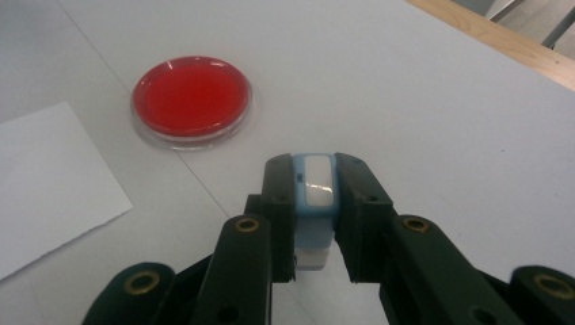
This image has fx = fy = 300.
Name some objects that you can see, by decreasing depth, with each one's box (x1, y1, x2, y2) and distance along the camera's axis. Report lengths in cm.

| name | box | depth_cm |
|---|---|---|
| red petri dish | [133, 57, 251, 148] | 19.6 |
| white paper sheet | [0, 103, 132, 279] | 16.7 |

